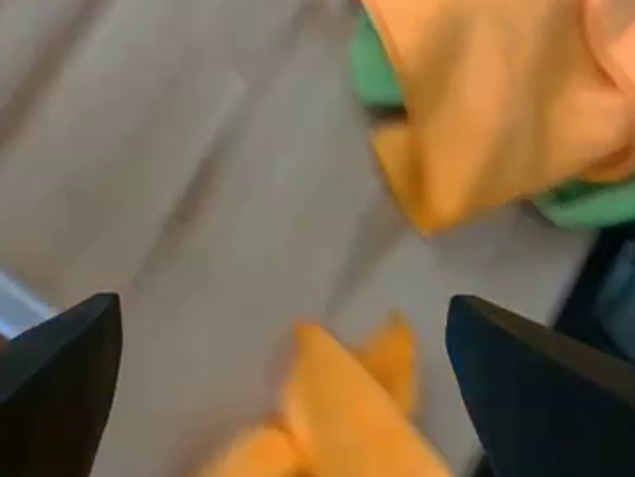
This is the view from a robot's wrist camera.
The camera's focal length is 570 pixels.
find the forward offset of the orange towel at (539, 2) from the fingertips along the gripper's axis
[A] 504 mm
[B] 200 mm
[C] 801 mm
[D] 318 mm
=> [B] 200 mm
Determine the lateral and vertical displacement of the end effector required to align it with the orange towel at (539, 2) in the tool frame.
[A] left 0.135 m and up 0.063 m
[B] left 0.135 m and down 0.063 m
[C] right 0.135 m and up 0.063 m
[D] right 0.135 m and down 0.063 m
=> [C] right 0.135 m and up 0.063 m
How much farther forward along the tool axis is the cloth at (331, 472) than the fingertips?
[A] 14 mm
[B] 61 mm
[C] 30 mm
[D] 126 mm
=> [D] 126 mm
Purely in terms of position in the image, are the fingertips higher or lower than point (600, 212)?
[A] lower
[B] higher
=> [A] lower
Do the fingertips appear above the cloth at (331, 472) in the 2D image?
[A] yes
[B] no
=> [A] yes
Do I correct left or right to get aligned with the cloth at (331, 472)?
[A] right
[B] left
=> [A] right
